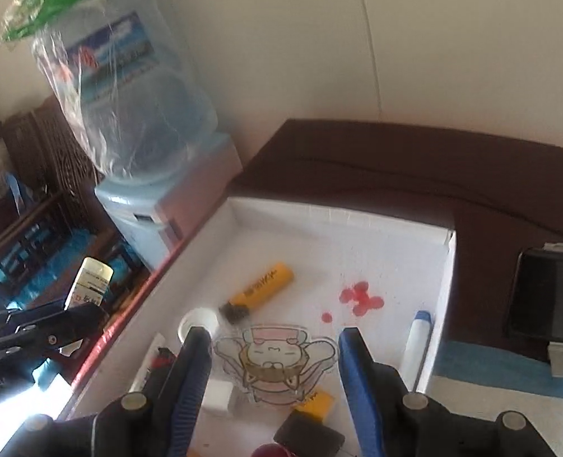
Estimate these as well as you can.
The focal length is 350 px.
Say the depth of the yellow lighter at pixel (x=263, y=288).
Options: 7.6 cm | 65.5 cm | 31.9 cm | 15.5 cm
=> 31.9 cm
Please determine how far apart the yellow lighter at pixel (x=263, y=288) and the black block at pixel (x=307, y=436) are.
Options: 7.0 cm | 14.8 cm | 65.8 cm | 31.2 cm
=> 14.8 cm
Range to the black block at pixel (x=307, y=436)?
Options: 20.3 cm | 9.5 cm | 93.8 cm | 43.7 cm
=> 20.3 cm
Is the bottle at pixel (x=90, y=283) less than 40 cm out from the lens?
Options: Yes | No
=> Yes
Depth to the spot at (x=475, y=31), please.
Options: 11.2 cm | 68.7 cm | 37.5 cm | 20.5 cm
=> 37.5 cm
